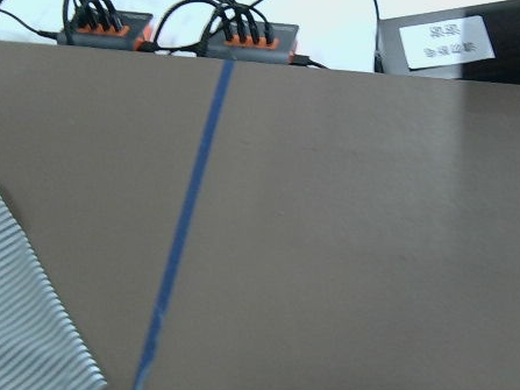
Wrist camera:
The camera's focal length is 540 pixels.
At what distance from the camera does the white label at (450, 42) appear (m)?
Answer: about 0.509 m
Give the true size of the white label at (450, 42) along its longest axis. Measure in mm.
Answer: about 80 mm
